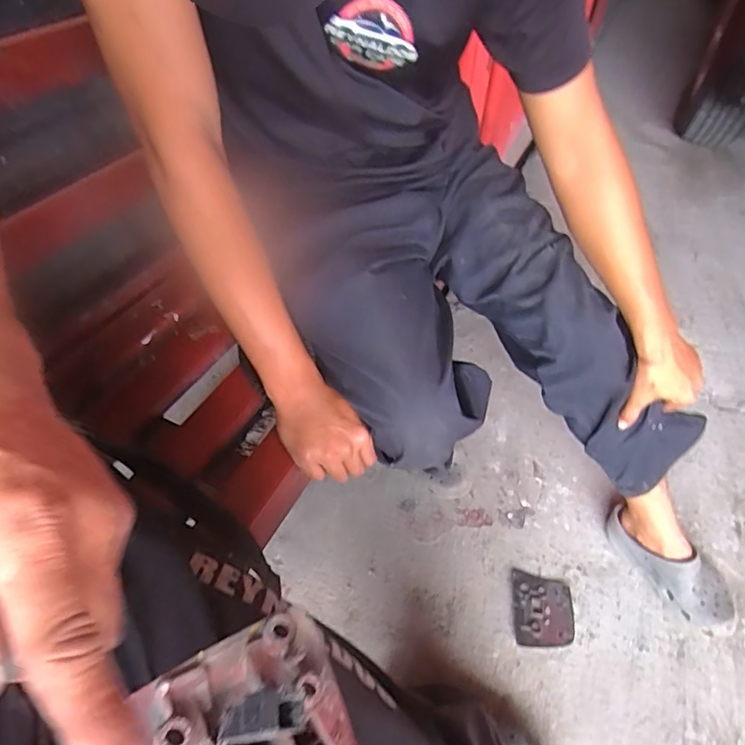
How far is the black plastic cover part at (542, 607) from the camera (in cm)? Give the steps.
Opposite edges: (541, 575), (541, 648)
Physical size: about 12.4 cm
Size in the image = 648 - 575 = 73 px
Focal length: about 530 px
Depth = focal length * physical size / size in the image = 530 * 12.4 / 73 = 90.0 cm
